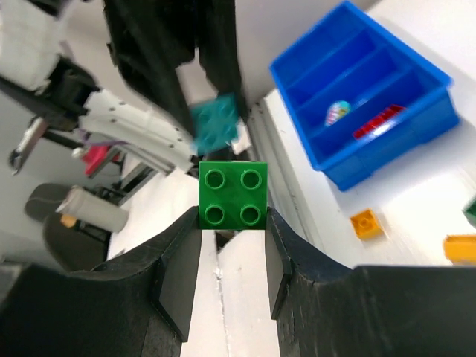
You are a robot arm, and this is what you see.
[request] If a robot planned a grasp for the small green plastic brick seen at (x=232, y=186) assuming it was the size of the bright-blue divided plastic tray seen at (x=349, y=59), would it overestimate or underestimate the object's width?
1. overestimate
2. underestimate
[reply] 1. overestimate
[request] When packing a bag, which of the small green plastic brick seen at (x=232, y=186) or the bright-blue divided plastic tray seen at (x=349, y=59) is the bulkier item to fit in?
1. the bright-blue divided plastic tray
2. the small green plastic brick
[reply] 1. the bright-blue divided plastic tray
